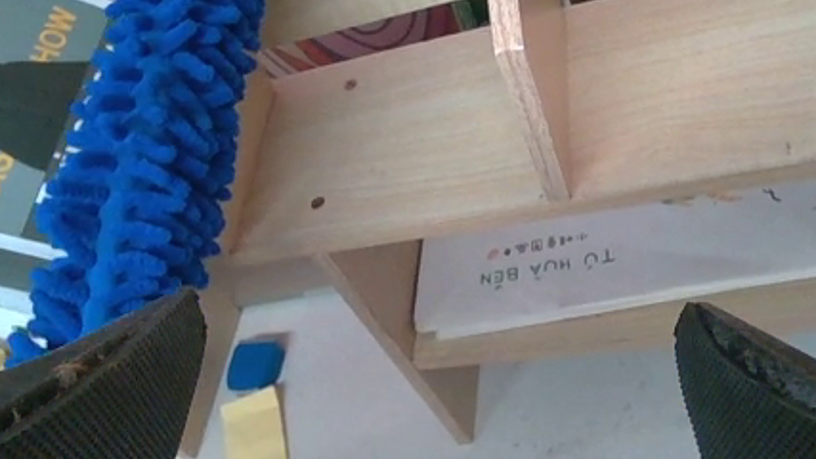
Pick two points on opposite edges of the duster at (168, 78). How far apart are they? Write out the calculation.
Actual size ≈ 6.2 cm
Edges: (92, 62), (243, 94)
Apparent size = √((243 − 92)² + (94 − 62)²) = 154 px
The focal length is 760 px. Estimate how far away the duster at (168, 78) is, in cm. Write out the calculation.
Depth = focal length × actual size ÷ apparent size = 760 × 6.2 ÷ 154 = 30.6 cm
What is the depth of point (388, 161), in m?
0.40
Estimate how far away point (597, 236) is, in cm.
46.2
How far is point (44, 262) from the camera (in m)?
0.35
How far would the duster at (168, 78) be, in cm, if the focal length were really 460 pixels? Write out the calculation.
Depth = focal length × actual size ÷ apparent size = 460 × 6.2 ÷ 154 = 18.5 cm
